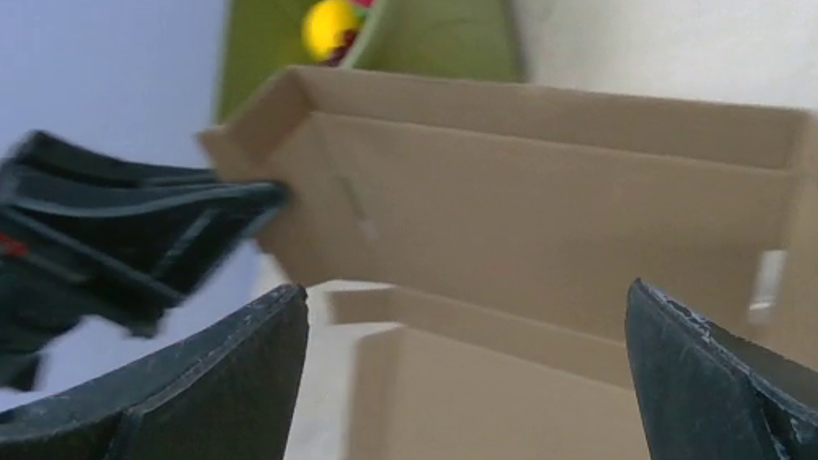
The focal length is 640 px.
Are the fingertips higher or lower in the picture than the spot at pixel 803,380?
higher
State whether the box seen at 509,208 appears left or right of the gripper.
right
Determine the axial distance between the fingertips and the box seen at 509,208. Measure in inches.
4.2
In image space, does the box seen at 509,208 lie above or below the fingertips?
above
